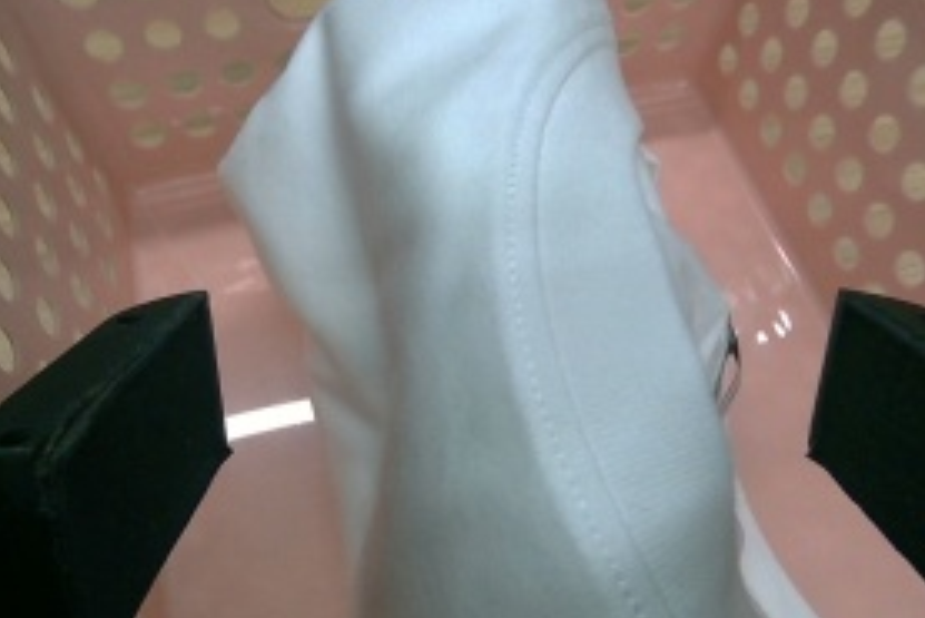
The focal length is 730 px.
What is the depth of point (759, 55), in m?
0.214
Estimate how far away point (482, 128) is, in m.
0.117
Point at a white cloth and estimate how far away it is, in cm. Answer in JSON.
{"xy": [502, 295], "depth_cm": 10.0}
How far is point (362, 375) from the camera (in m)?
0.152
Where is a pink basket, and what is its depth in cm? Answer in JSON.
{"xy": [879, 165], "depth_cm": 18.0}
